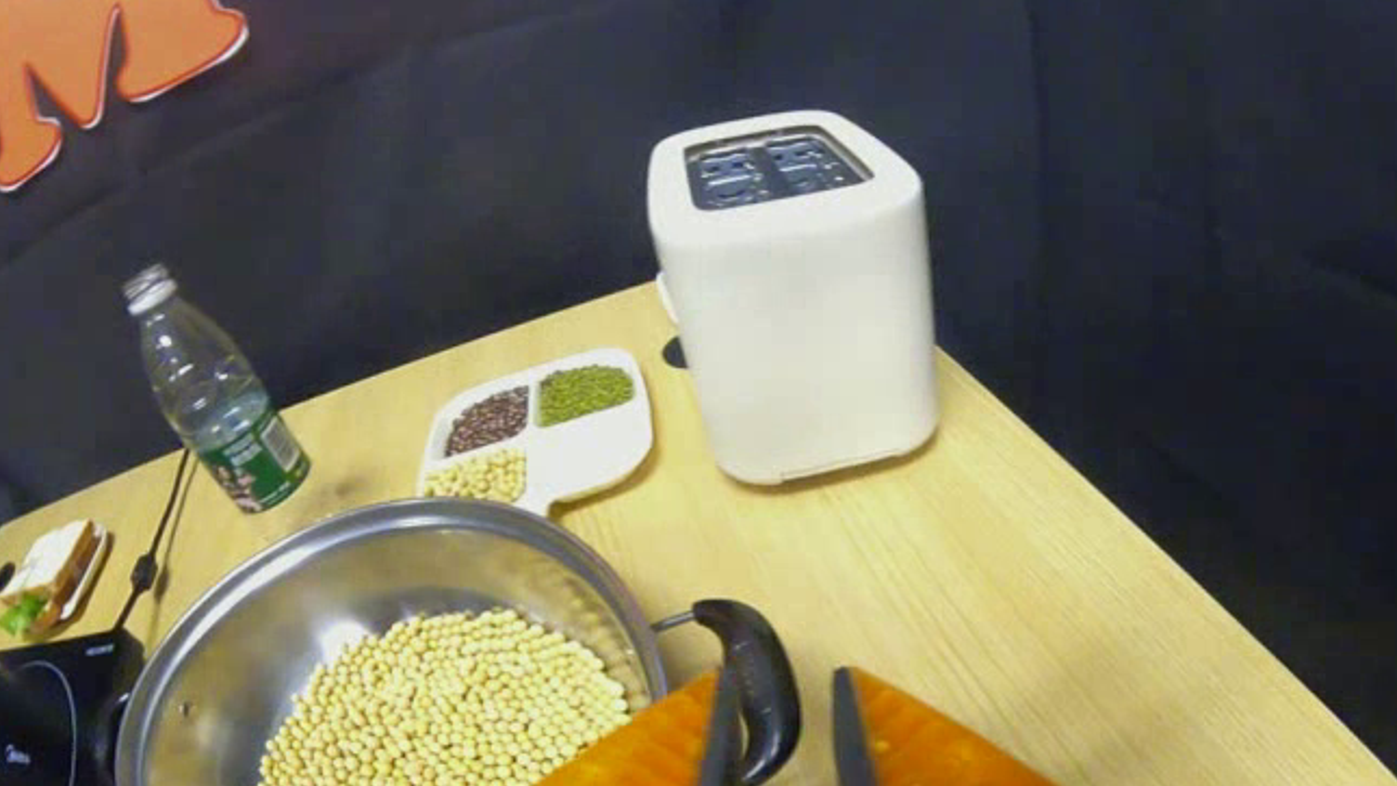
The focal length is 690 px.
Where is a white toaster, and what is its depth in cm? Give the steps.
Location: (785, 202)
Edge pixels: (669, 313), (928, 275)
Span in the image = √((928 - 669)² + (313 - 275)²) = 262 px
Physical span ≈ 11.6 cm
Distance from the camera = focal length × physical span / span in the image = 690 × 11.6 / 262 = 30.5 cm
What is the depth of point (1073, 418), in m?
0.846
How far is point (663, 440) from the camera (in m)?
0.409
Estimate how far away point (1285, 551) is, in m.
0.594
